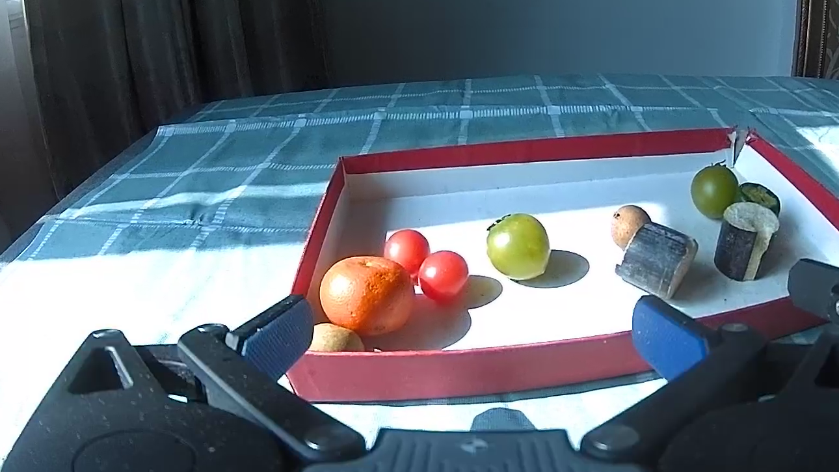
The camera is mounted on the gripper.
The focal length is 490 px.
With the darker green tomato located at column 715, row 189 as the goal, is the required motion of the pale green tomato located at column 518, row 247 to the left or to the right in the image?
Right

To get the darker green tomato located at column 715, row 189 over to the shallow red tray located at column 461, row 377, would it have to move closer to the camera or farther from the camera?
Closer

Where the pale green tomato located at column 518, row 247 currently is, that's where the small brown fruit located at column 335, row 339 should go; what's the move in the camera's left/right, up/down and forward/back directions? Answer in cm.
Right 8.0 cm; up 3.2 cm; forward 5.7 cm

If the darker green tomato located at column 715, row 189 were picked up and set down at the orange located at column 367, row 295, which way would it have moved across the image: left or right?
Left

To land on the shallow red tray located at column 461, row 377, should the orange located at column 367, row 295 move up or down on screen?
Down

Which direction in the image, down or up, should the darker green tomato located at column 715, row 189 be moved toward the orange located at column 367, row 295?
Down

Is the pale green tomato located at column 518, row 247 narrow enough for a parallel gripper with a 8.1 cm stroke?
Yep

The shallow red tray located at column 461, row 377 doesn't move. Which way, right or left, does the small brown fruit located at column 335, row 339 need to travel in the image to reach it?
Right

